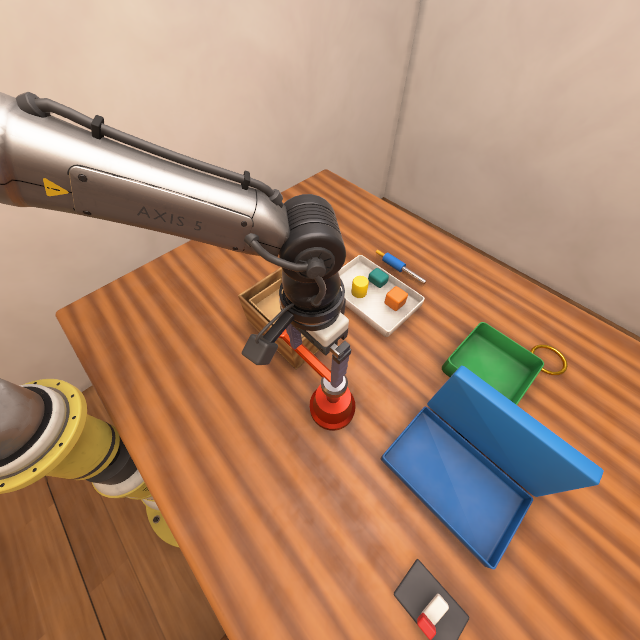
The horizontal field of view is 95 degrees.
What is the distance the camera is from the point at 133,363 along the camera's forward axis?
64.0 cm

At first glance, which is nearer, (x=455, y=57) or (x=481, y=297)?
(x=481, y=297)

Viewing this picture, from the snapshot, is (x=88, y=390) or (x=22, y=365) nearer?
(x=22, y=365)

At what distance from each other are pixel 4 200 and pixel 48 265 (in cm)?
114.2

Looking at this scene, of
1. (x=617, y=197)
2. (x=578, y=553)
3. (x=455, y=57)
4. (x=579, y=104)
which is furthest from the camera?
(x=455, y=57)

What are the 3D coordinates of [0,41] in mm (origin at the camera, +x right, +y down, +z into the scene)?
(-737, -642, 674)

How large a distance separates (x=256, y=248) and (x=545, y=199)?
186.7 centimetres

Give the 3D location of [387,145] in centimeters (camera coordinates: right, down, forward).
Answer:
(44.4, -114.8, 192.1)

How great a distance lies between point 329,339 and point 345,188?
0.834 m

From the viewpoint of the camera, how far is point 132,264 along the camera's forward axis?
120.9 centimetres

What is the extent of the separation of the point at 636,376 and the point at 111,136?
92.9 cm

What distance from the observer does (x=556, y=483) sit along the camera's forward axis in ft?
1.378

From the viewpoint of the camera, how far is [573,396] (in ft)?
1.934

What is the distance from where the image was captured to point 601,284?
154.9 centimetres

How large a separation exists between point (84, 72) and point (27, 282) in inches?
26.76

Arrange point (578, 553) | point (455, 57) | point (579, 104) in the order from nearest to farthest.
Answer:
point (578, 553) < point (579, 104) < point (455, 57)

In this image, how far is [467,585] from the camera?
0.432 meters

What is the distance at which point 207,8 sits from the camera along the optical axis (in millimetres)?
889

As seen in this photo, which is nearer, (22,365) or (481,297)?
(481,297)

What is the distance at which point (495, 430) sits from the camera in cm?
45.4

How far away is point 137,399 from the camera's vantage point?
594mm

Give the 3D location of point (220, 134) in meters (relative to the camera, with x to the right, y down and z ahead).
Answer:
(-0.388, -0.724, 1.140)

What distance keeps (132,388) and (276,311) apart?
0.337 m
